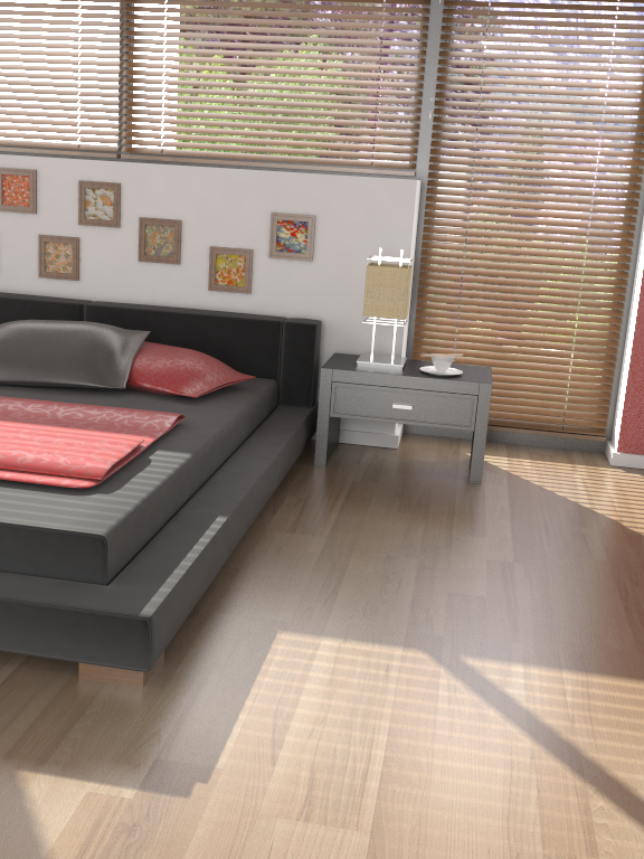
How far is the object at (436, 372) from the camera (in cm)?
414.9
